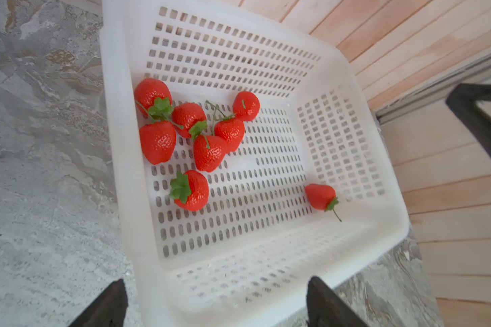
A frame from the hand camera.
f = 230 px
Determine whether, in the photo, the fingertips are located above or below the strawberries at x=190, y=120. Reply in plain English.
In the photo, the fingertips are below the strawberries at x=190, y=120.
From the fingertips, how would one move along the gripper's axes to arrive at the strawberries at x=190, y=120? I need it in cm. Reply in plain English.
Move 2.8 centimeters to the left, 1.3 centimeters up and 17.5 centimeters forward.
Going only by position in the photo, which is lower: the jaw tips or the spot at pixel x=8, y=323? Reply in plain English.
The spot at pixel x=8, y=323 is lower in the photo.
